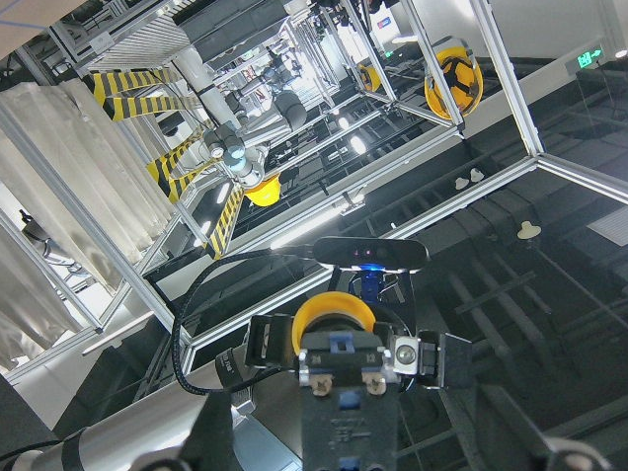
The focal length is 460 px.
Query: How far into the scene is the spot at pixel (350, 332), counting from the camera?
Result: Its depth is about 10 inches.
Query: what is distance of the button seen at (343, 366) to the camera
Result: Roughly 9 inches.
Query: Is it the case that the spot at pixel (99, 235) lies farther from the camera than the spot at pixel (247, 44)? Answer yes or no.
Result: no
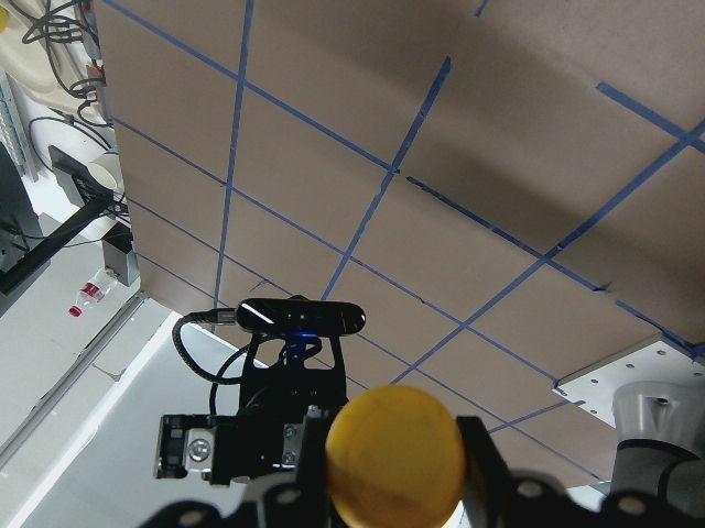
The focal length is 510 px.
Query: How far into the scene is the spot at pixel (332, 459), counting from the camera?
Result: Its depth is about 5 inches.
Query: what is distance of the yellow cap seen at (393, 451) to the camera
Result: Roughly 5 inches.
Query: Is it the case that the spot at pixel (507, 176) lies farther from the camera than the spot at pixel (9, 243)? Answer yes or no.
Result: no
